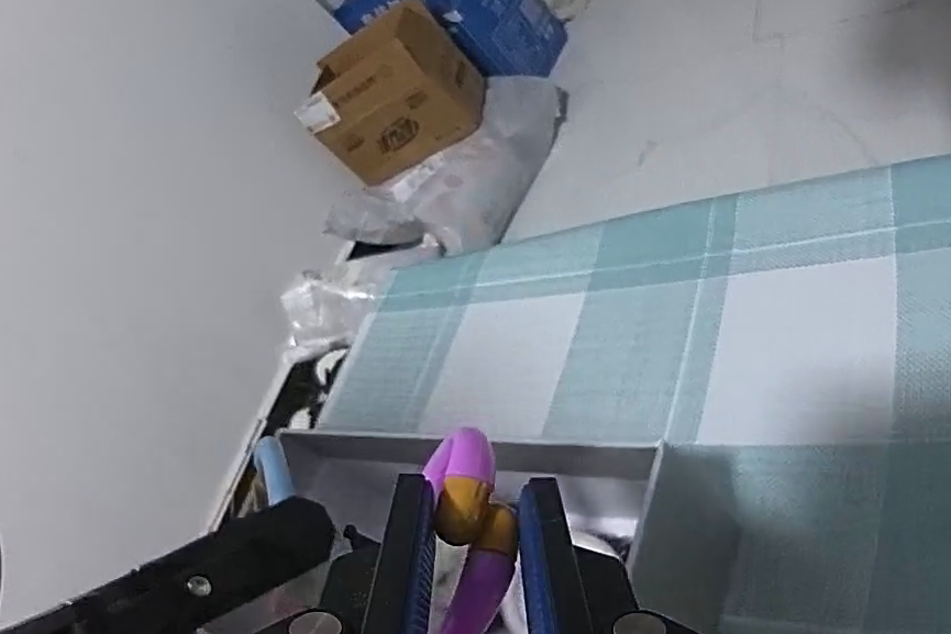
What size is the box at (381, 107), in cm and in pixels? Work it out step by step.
Real size ≈ 28.9 cm
Opposite edges: (329, 148), (456, 49)
Size in the image = √((456 - 329)² + (148 - 49)²) = 161 px
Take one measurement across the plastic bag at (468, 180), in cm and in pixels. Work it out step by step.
Real size ≈ 40.3 cm
Opposite edges: (389, 243), (562, 106)
Size in the image = √((562 - 389)² + (243 - 106)²) = 221 px
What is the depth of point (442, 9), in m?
1.182
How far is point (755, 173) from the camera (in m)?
0.859
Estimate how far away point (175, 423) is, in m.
1.038
